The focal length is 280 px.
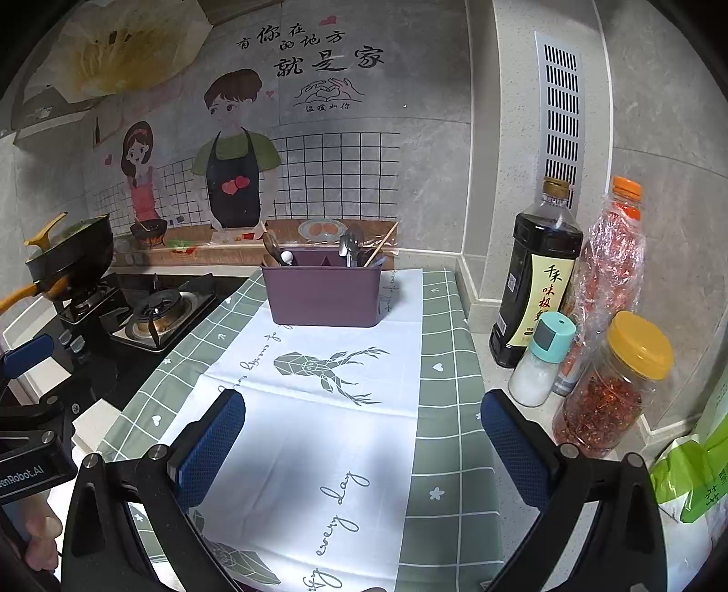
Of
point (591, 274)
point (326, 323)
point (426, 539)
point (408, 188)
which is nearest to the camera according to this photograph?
point (426, 539)

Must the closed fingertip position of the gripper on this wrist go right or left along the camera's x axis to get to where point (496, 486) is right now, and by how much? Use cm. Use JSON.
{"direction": "right", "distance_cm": 12.1}

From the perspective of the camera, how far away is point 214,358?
386 millimetres

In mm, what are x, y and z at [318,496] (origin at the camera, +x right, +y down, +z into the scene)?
(-42, 178, 222)

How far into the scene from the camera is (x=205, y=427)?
0.076 metres

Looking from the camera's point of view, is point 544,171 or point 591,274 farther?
point 544,171

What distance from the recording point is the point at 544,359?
266 millimetres

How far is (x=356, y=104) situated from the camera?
452 millimetres

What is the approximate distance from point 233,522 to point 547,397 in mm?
388

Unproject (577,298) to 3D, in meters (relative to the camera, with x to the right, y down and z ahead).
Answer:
(0.249, -0.013, 0.255)

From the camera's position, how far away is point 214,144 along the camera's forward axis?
1.733 feet

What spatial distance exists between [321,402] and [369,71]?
596mm

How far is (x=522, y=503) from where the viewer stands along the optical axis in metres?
0.193

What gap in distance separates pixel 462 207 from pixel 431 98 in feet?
0.789

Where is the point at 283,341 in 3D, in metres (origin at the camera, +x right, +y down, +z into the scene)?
(-0.126, 0.050, 0.429)

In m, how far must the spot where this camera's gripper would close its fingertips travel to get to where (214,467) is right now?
0.077

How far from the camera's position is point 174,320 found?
0.458 metres

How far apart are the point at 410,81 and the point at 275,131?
306 mm

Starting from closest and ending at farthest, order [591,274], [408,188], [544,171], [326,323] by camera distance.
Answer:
[591,274], [544,171], [326,323], [408,188]

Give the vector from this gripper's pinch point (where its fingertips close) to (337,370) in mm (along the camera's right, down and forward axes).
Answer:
(-36, 47, 245)

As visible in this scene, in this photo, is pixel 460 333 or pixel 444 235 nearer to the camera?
pixel 460 333

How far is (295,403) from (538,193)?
0.436 m

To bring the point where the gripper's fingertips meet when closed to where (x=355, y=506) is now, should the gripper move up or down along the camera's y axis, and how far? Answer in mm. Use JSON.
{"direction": "down", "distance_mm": 145}

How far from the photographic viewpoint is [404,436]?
281 millimetres

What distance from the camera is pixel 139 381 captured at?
32.6 cm

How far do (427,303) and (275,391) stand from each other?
30.5 cm

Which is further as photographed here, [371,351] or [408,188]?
[408,188]
